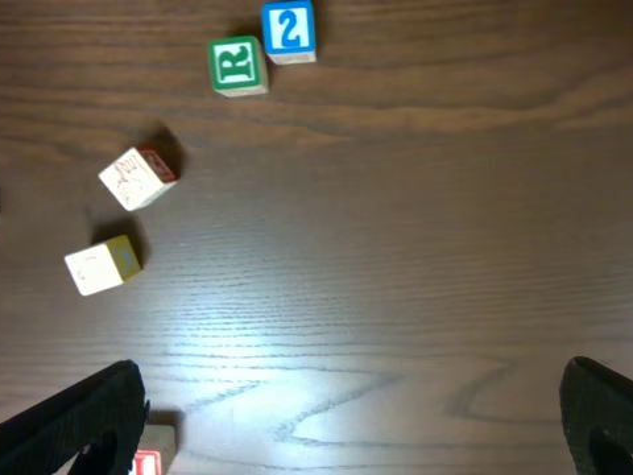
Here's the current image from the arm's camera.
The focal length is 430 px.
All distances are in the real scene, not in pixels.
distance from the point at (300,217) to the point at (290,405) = 0.15 metres.
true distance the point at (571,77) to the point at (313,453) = 0.34 metres.
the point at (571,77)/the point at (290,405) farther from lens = The point at (290,405).
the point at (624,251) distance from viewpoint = 0.30 metres.
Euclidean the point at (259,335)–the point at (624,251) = 0.28 metres.
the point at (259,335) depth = 0.33 metres.
